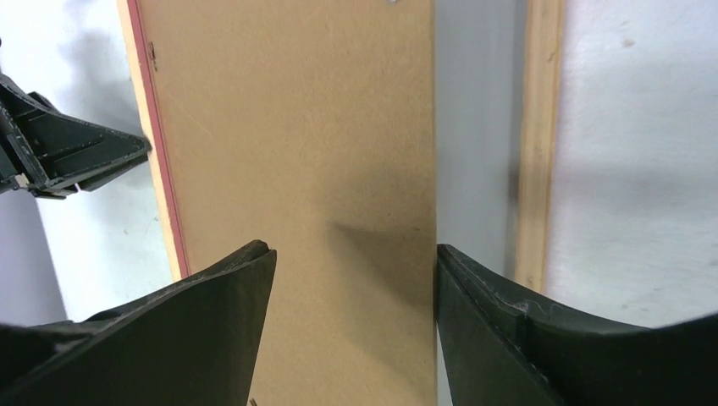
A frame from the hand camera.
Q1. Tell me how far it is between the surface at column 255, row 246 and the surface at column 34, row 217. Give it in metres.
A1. approx. 0.637 metres

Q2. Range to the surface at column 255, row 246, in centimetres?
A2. approx. 13.3 centimetres

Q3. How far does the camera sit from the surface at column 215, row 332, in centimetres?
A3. approx. 9.1 centimetres

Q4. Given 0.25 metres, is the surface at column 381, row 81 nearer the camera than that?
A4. yes

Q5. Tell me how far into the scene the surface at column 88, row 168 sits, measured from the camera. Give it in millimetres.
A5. approx. 323 millimetres

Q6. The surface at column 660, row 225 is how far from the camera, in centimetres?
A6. approx. 18.1 centimetres

